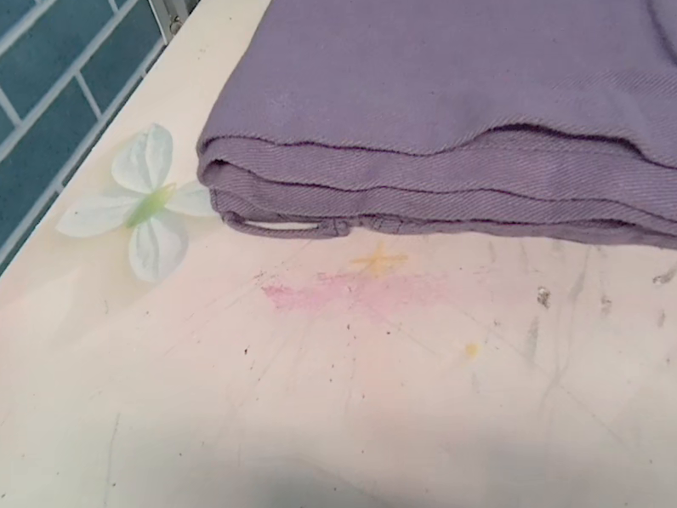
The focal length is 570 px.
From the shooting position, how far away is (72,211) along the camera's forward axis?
0.29 metres

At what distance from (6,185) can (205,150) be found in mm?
191

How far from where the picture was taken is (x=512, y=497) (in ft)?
0.56

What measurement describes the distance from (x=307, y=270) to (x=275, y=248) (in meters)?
0.02

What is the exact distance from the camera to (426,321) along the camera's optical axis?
212 millimetres

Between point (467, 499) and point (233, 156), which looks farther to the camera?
point (233, 156)

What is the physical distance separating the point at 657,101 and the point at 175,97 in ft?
0.84

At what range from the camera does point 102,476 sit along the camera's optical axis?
0.648 ft

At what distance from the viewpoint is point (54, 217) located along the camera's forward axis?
28.8cm

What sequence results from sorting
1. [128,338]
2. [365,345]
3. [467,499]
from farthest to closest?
[128,338]
[365,345]
[467,499]

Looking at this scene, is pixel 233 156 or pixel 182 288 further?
pixel 182 288

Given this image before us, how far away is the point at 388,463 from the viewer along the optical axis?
0.18m

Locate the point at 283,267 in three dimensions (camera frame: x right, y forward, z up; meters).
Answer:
(-0.023, 0.242, -0.006)

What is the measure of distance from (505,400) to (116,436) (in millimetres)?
137

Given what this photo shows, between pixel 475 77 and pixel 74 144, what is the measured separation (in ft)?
0.95

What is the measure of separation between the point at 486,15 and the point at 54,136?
0.923 ft

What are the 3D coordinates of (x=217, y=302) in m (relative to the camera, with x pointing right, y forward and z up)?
(-0.050, 0.236, -0.019)

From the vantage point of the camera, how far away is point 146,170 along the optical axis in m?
0.30

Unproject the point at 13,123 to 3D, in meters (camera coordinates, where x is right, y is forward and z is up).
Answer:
(-0.196, 0.343, 0.073)

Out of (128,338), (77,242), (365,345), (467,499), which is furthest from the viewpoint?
(77,242)

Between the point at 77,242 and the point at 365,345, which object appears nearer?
the point at 365,345

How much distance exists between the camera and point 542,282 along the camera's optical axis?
0.21 m

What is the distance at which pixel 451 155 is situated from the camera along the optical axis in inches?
8.07
